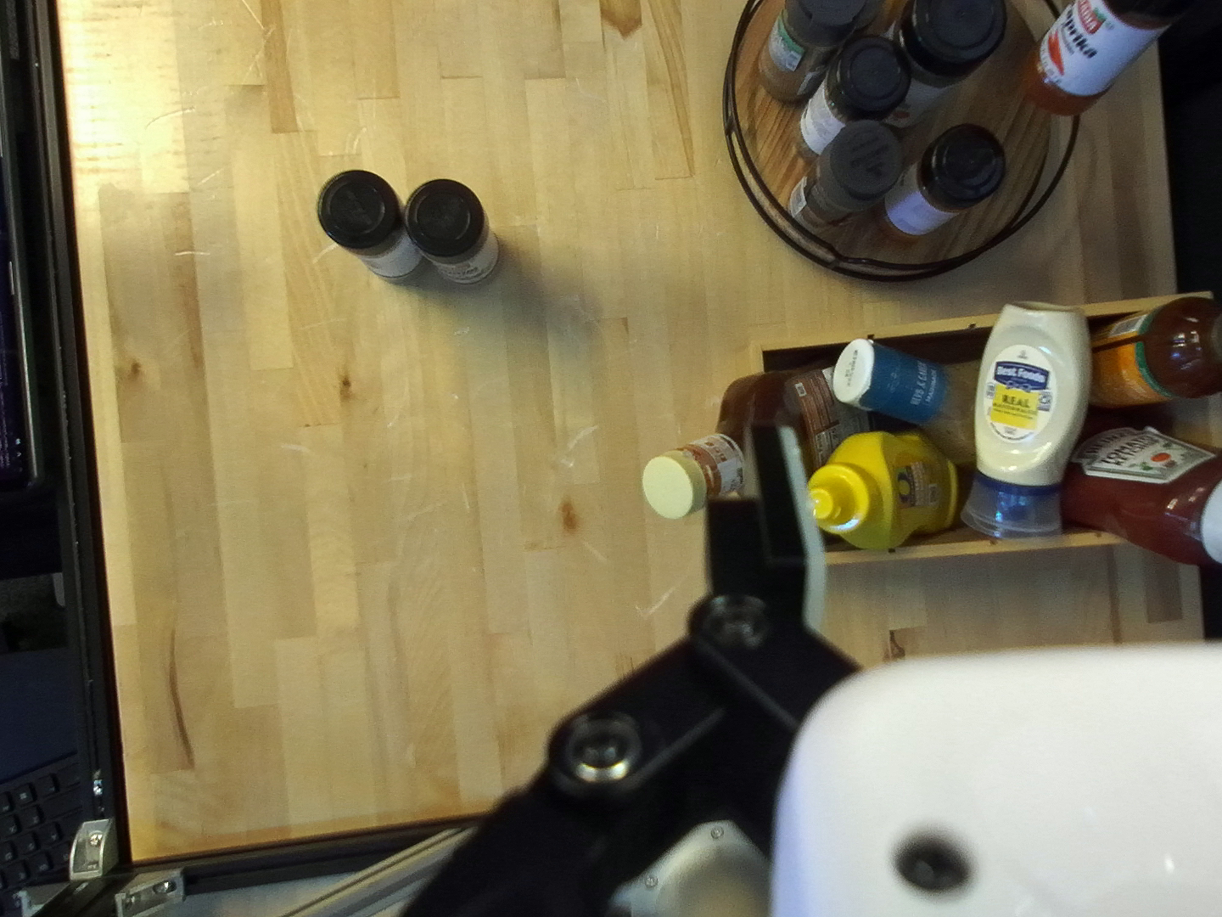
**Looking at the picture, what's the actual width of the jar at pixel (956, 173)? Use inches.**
~1.6 in

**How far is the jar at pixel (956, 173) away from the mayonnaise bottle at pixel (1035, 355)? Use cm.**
~11.3 cm

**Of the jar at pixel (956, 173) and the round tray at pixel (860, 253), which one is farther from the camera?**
the round tray

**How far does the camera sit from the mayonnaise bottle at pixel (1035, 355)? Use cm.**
~50.9 cm

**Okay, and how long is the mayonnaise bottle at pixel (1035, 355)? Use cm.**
~13.8 cm

